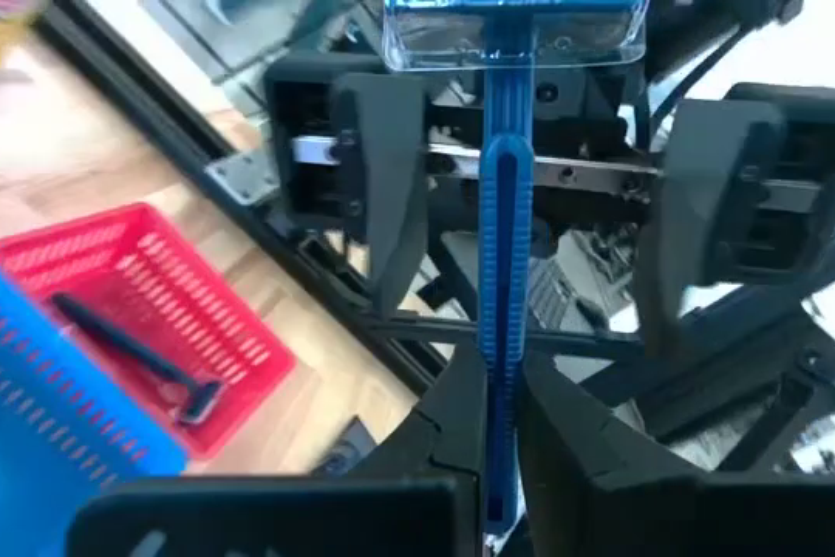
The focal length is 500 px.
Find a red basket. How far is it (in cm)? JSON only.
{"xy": [115, 257], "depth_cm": 36.2}
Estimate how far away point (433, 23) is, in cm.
8.3
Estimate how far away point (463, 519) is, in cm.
3.8
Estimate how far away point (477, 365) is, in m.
0.096
